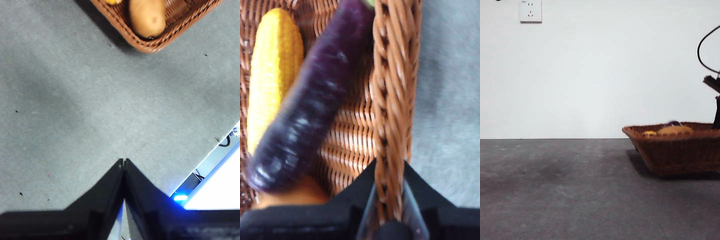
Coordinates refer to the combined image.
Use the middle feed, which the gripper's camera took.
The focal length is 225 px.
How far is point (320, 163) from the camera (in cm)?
18.2
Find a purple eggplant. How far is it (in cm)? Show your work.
Location: (313, 105)
Edge pixels: (293, 86), (337, 111)
Apparent size = √((337 - 293)² + (111 - 86)²) = 51 px
True size ≈ 3.1 cm
Depth = focal length × true size / apparent size = 225 × 3.1 / 51 = 13.7 cm
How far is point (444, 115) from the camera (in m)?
0.171
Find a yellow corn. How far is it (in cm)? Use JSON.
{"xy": [273, 65], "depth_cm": 15.9}
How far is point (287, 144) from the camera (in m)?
0.138
